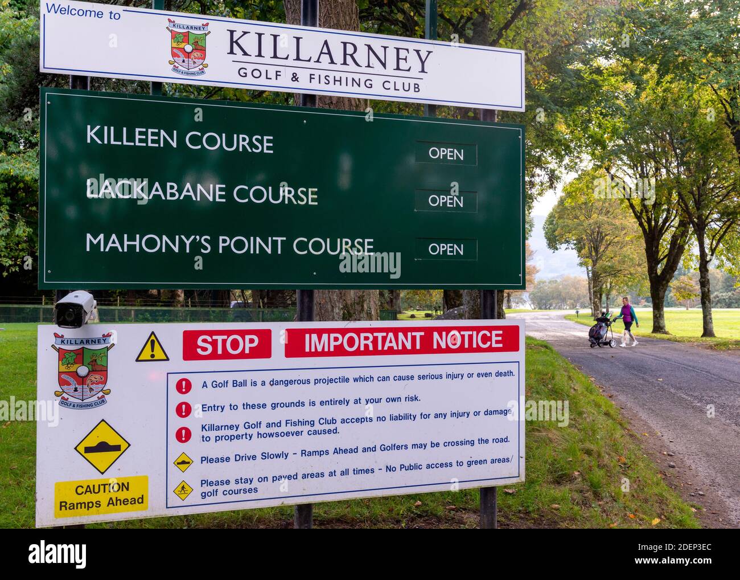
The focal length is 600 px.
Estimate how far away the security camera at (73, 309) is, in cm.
343.2
